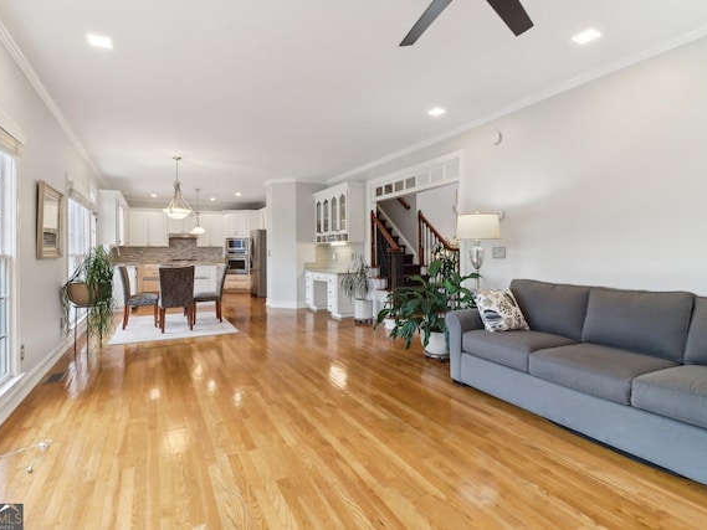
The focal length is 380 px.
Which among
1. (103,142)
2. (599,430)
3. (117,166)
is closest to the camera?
(599,430)

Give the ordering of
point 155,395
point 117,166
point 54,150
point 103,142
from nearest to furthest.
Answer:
1. point 155,395
2. point 54,150
3. point 103,142
4. point 117,166

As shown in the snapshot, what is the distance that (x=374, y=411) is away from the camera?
2.83m

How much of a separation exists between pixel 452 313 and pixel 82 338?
15.7 feet

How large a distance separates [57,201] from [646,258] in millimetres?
5554

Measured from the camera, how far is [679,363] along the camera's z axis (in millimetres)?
2518

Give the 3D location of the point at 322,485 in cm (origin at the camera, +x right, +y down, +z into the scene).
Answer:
(-16, 110, 192)

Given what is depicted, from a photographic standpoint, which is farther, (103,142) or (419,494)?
(103,142)

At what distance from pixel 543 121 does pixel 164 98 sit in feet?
12.3

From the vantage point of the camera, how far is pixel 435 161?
515 centimetres

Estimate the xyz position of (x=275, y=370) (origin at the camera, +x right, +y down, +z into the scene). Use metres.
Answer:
(-0.78, 1.04, 3.77)

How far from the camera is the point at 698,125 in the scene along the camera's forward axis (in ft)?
9.32

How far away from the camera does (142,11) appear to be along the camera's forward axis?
2.42m

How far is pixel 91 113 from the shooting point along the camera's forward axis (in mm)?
4095

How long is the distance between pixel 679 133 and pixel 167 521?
405cm

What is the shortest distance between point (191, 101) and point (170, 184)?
16.8 feet

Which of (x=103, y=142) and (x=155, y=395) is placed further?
(x=103, y=142)

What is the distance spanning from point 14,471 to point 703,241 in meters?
4.53

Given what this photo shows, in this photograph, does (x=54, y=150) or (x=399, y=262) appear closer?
(x=54, y=150)

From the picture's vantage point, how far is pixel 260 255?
32.3 ft

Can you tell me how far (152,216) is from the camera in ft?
33.1

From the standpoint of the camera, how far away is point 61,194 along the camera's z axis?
4.11 meters

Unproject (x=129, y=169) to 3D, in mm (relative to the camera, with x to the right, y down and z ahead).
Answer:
(-4052, -1731, 6832)
